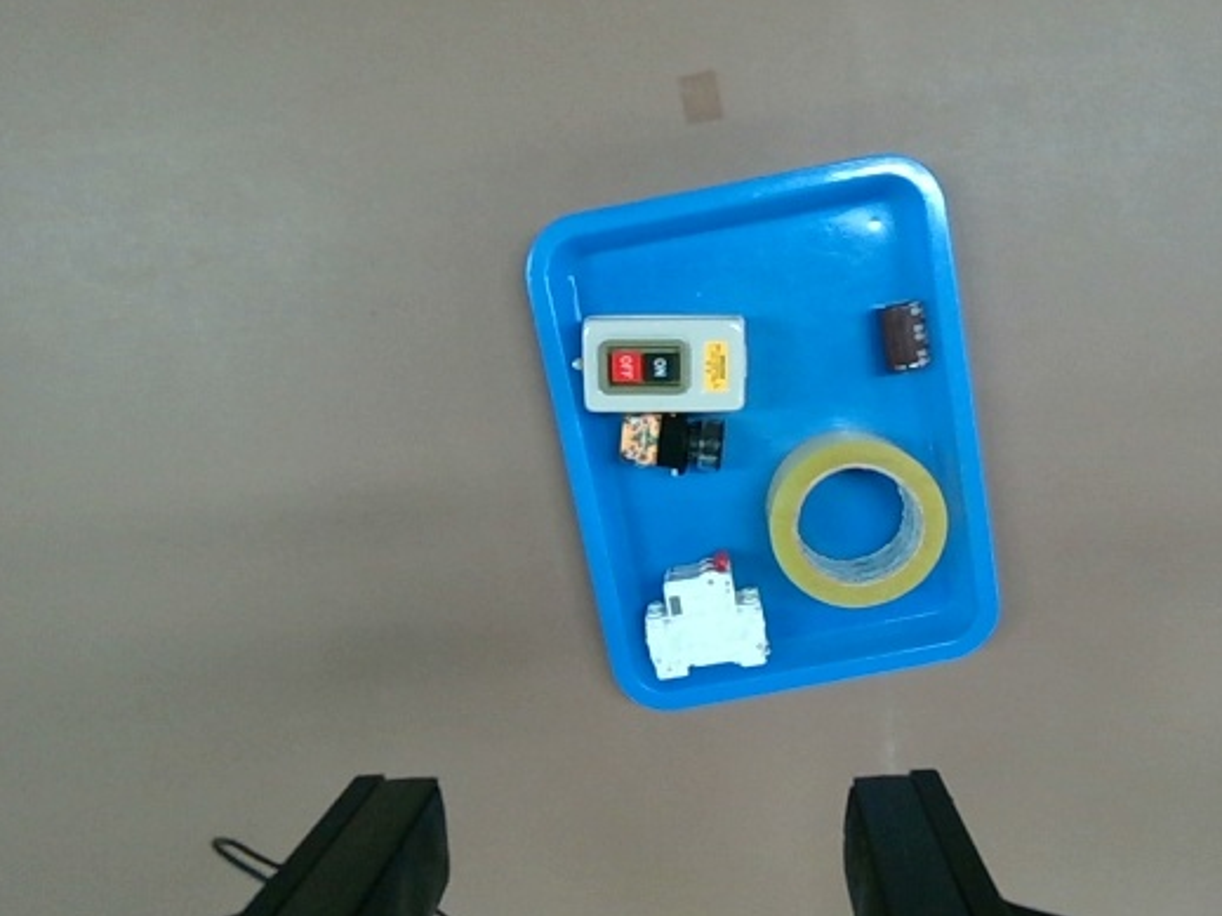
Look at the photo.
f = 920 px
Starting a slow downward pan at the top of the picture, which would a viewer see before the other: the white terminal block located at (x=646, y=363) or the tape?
The white terminal block.

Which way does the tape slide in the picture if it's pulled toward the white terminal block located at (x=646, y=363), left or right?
Left.

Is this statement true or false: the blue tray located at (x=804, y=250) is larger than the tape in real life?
True.

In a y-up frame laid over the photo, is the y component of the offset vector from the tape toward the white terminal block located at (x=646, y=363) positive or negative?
Positive.

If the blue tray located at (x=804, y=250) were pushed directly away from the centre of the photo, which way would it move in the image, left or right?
Right.

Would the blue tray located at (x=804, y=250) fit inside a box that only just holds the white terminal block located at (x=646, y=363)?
No.

